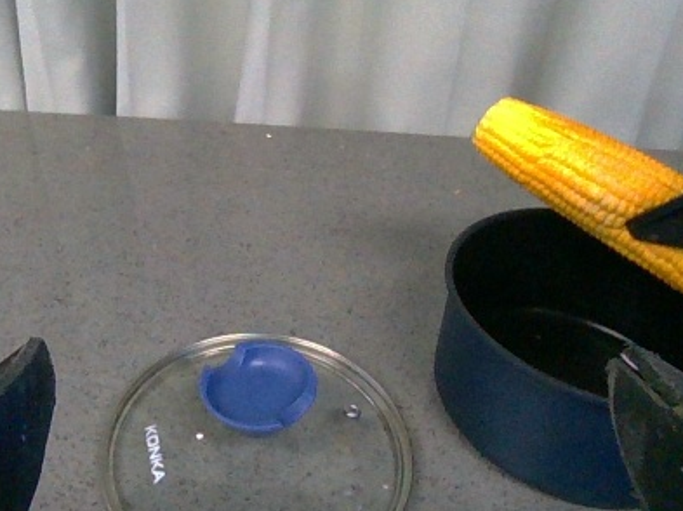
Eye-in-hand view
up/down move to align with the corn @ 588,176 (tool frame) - Down: 9.0 cm
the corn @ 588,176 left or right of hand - Right
